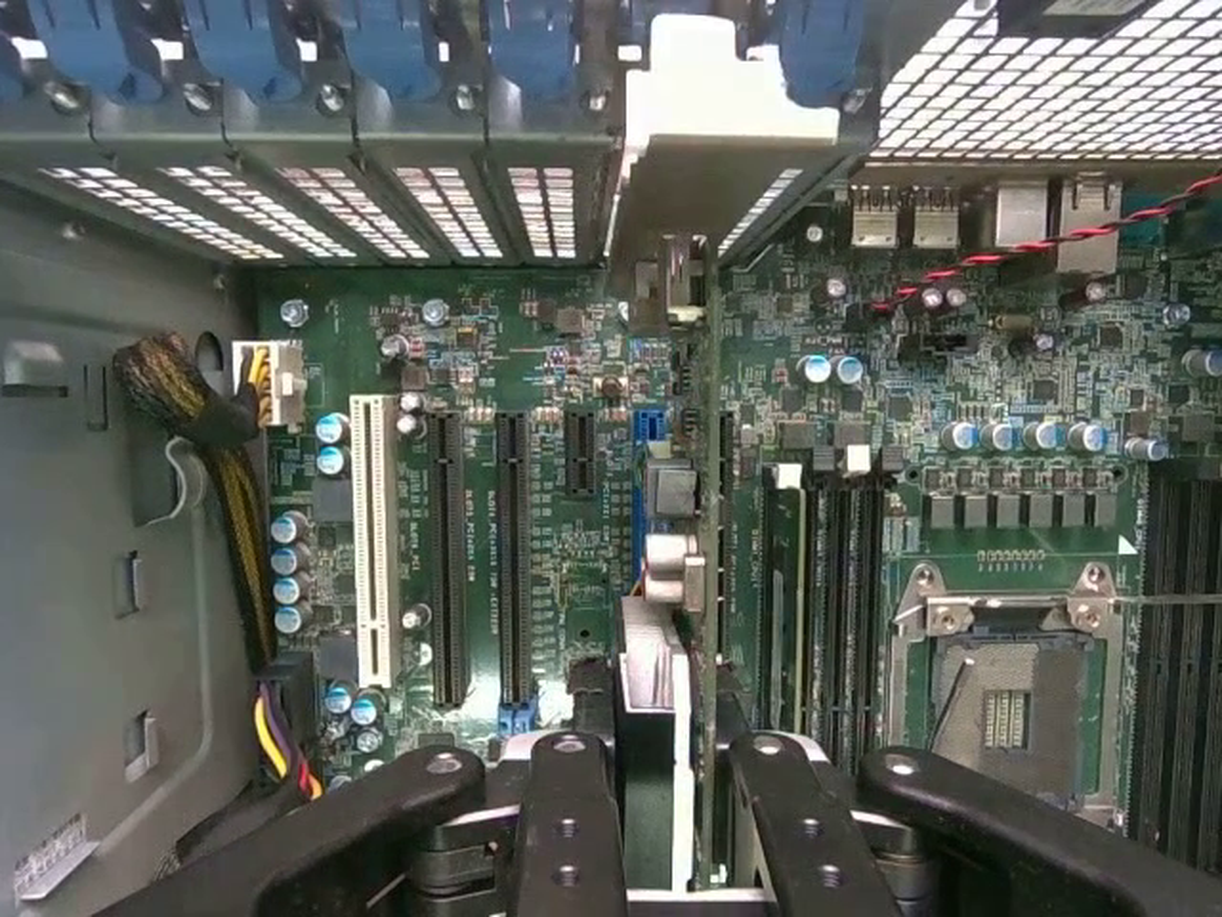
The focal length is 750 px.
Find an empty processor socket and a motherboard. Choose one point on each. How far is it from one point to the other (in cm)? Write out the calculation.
Empty processor socket: pixel (1005, 698), depth: about 24.0 cm
Motherboard: pixel (993, 383), depth: about 23.2 cm
Gap in the image plane: about 10.1 cm
Depth gap = 24.0 - 23.2 = 0.8 cm
Distance = sqrt(gap in the image plane^2 + depth gap^2) = sqrt(10.1^2 + 0.8^2) = 10.1 cm
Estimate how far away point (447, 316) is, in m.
0.23
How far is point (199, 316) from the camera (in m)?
0.20
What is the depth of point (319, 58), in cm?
11.1
